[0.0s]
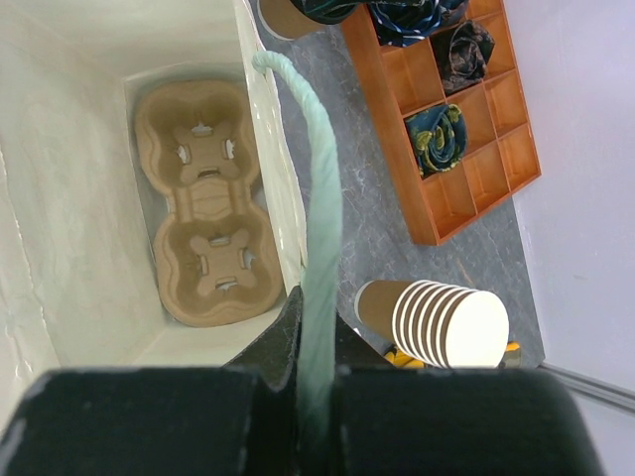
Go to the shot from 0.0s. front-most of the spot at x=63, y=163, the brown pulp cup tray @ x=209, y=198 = The spot at x=63, y=163.
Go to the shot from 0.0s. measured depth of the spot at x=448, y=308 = 37.0 cm.
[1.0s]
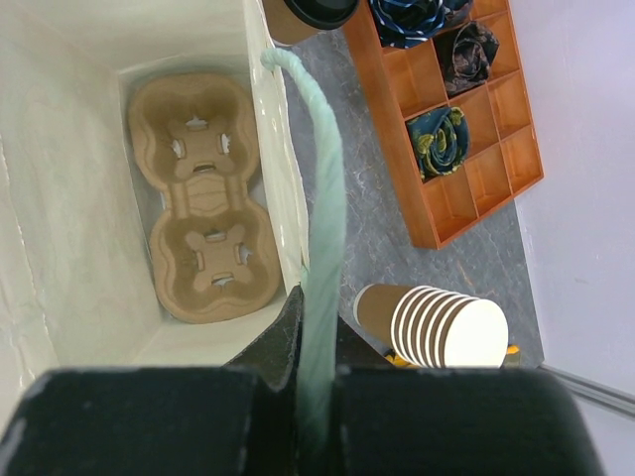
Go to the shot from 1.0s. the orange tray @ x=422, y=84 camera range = 51.8 cm.
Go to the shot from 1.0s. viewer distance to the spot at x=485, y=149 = 55.3 cm.
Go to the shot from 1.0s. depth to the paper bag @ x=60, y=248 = 22.8 cm.
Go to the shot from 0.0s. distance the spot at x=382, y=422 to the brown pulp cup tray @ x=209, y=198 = 33.2 cm.
